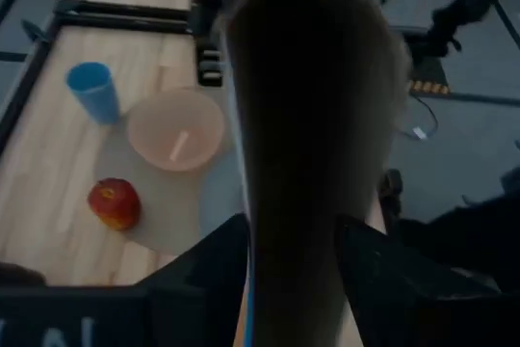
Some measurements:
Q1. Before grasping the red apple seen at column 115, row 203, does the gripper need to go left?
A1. yes

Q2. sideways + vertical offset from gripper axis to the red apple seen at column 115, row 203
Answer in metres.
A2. 0.245 m left, 0.146 m down

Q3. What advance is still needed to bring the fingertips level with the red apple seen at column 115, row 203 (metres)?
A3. around 0.336 m

